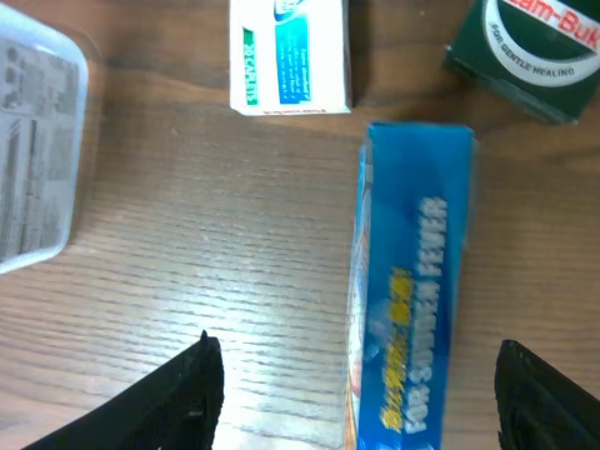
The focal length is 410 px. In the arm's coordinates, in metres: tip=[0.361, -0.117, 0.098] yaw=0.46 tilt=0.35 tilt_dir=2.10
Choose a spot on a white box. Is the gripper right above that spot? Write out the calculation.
White box: pixel (289, 33)
Going straight down, the gripper lands at: (358, 366)
Offset right in the image ≈ -0.030 m
Offset up in the image ≈ 0.105 m
Image right, in the arm's axes = (cos(yaw), sin(yaw)) = (cos(0.46), sin(0.46)) = (0.896, 0.444)
Image up, in the arm's axes = (-sin(yaw), cos(yaw)) = (-0.444, 0.896)
Move = offset right × image right + offset up × image up = -0.030 × (0.896, 0.444) + 0.105 × (-0.444, 0.896) = (-0.074, 0.081) m
Target = tip + move = (0.361, -0.117) + (-0.074, 0.081) = (0.287, -0.036) m
Distance to move = √((-0.074)² + 0.081²) = 0.110 m
Lined up (within 0.02 m)? 0.110 ≥ 0.02, so no
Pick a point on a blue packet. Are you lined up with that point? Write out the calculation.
Blue packet: pixel (416, 155)
Going straight down, the gripper lands at: (358, 366)
Offset right in the image ≈ 0.014 m
Offset up in the image ≈ 0.050 m
Image right, in the arm's axes = (cos(yaw), sin(yaw)) = (cos(0.46), sin(0.46)) = (0.896, 0.444)
Image up, in the arm's axes = (-sin(yaw), cos(yaw)) = (-0.444, 0.896)
Move = offset right × image right + offset up × image up = 0.014 × (0.896, 0.444) + 0.050 × (-0.444, 0.896) = (-0.010, 0.051) m
Target = tip + move = (0.361, -0.117) + (-0.010, 0.051) = (0.351, -0.066) m
Distance to move = √((-0.010)² + 0.051²) = 0.052 m
Lined up (within 0.02 m)? 0.052 ≥ 0.02, so no
